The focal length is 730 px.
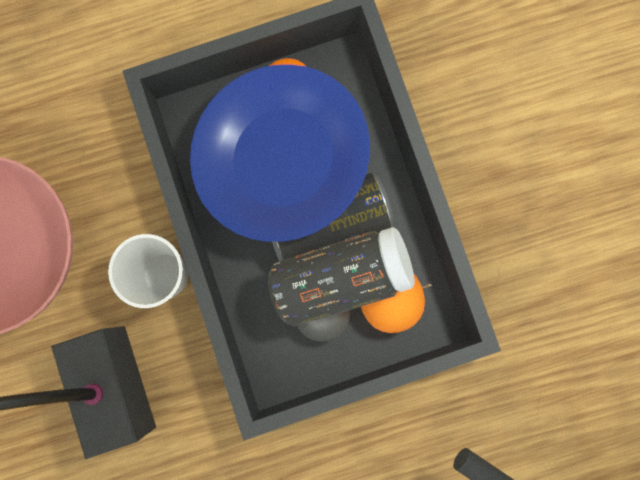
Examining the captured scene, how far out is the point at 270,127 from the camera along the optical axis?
28.86 inches

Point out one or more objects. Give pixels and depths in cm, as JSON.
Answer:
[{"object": "jar", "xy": [340, 277], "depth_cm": 65.4}, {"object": "plate", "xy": [280, 153], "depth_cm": 72.6}]

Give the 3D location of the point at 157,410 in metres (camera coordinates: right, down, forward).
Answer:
(-0.171, 0.179, 0.769)

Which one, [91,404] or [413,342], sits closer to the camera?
[91,404]

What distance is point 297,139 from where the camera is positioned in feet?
2.381

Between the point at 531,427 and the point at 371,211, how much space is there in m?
0.286

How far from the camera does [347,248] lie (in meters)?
0.661

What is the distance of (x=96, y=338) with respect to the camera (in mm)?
691

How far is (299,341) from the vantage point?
0.772 m

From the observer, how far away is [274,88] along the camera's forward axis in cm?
73.0

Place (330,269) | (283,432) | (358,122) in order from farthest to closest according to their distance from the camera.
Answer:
(283,432), (358,122), (330,269)

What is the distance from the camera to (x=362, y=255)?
2.135ft

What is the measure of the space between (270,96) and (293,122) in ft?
0.116

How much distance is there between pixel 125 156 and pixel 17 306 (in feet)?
0.634

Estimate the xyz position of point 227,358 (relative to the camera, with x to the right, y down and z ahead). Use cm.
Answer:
(-8.8, 11.3, 69.9)

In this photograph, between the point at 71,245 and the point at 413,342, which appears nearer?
the point at 71,245

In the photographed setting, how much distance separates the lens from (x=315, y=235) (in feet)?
2.355

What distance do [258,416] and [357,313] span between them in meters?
0.149
